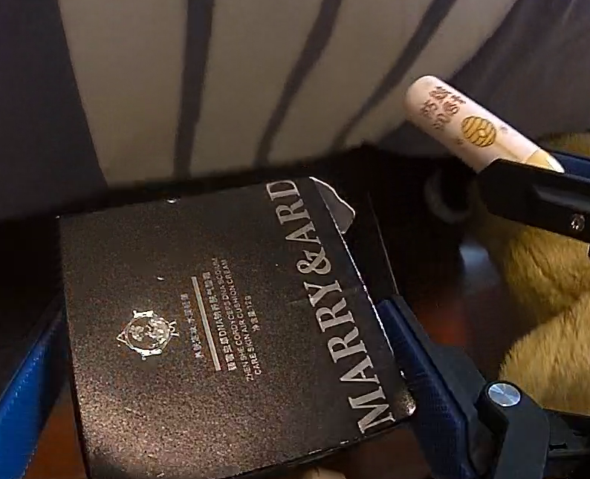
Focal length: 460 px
Find the distance between the spot at (438, 122) and the camera. In metres, please. Roughly is fine.
0.15

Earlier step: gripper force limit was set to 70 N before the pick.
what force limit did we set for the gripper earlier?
The gripper force limit was set to 70 N.

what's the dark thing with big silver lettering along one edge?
a black cosmetics box

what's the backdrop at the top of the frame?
pale fabric with dark stripes

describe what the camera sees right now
A black Marry&Ard box sits between blue and black gripper fingers, with a small pale pink tube at the upper right, something yellow and fuzzy on the right, and striped fabric behind.

what is distance of the tube at (459, 131) to the camera
In metres, please. Roughly is fine.
0.15

